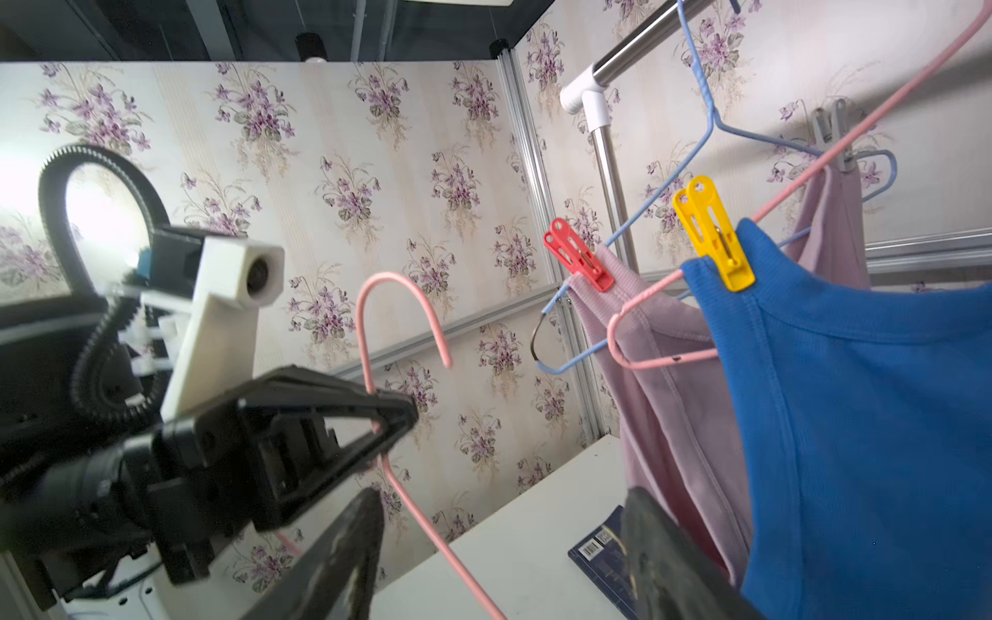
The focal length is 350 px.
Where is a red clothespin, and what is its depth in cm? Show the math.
Pixel: (579, 262)
Edge pixels: (550, 227), (605, 291)
Size in the image = sqrt((605 - 550)^2 + (291 - 227)^2) = 84 px
Real size: about 5.4 cm
Distance from the camera = focal length * real size / size in the image = 350 * 5.4 / 84 = 22.5 cm
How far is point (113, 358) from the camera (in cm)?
18.0
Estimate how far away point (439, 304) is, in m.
0.791
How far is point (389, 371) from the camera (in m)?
0.740
